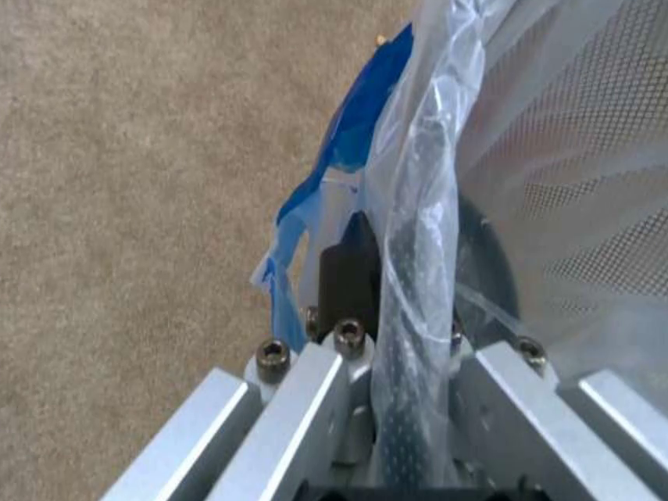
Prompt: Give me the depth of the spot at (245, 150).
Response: 44.3 cm

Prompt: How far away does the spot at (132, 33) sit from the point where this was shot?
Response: 43.2 cm

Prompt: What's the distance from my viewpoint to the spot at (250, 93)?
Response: 46.0 cm

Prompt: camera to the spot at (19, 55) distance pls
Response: 38.9 cm

